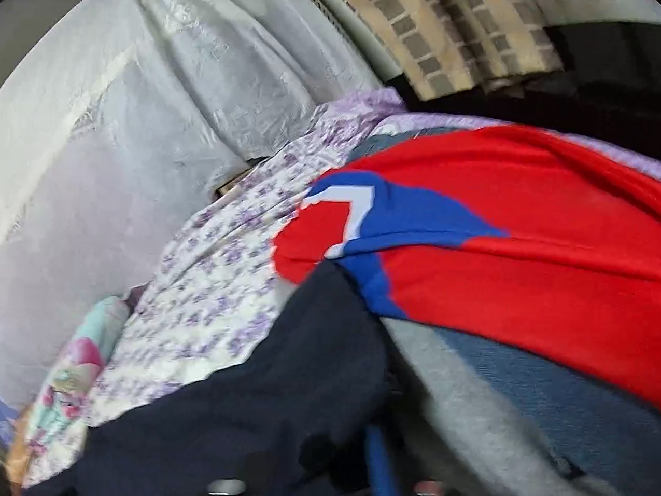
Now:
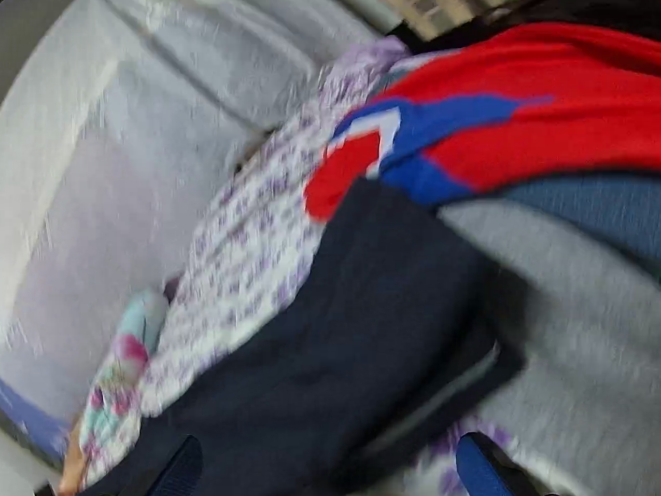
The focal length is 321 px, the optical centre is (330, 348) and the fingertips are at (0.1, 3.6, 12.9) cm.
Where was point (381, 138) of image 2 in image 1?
[350, 216]
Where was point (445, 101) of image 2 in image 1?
[417, 194]
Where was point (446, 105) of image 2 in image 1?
[418, 200]
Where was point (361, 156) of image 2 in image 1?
[328, 226]
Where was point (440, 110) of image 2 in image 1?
[411, 203]
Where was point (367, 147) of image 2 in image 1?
[336, 219]
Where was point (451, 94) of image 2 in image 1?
[425, 188]
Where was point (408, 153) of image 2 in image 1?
[369, 249]
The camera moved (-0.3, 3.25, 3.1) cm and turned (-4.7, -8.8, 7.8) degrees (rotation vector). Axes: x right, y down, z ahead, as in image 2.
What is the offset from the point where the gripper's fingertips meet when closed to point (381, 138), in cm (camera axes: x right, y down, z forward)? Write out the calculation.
Match in image 1: (350, 216)
Lens distortion: too large to triangulate
Estimated depth ~ 23.1 cm
Right of the camera ~ 4.4 cm
Down from the camera ~ -18.1 cm
Offset = (right, down, depth) - fingertips = (4.4, -18.1, 23.1) - (0.1, 3.6, 12.9) = (4.3, -21.7, 10.2) cm
Between the fingers? no
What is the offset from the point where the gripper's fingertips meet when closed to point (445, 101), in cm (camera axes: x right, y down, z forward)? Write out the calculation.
Match in image 1: (417, 194)
Lens distortion: too large to triangulate
Estimated depth ~ 15.5 cm
Right of the camera ~ 7.6 cm
Down from the camera ~ -16.3 cm
Offset = (right, down, depth) - fingertips = (7.6, -16.3, 15.5) - (0.1, 3.6, 12.9) = (7.5, -19.9, 2.6) cm
Between the fingers? no
